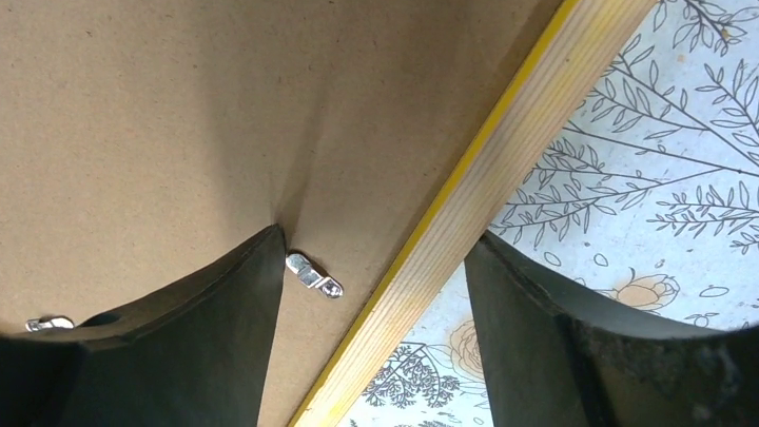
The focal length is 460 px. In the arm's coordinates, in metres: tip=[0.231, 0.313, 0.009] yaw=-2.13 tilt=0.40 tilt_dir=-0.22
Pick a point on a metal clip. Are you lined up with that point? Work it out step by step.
Metal clip: at (314, 278)
Spot straight below the gripper: (374, 235)
Offset right in the image ≈ -0.022 m
Offset up in the image ≈ -0.020 m
Image right, in the arm's axes = (cos(yaw), sin(yaw)) = (cos(-2.13), sin(-2.13)) = (-0.531, -0.848)
Image up, in the arm's axes = (-sin(yaw), cos(yaw)) = (0.848, -0.531)
Move = offset right * image right + offset up * image up = -0.022 * (-0.531, -0.848) + (-0.020) * (0.848, -0.531) = (-0.005, 0.029) m
New position = tip + move = (0.231, 0.313) + (-0.005, 0.029) = (0.226, 0.342) m
Length of the move = sqrt((-0.005)^2 + 0.029^2) = 0.029 m
Lined up (within 0.02 m)? 0.029 >= 0.02, so no
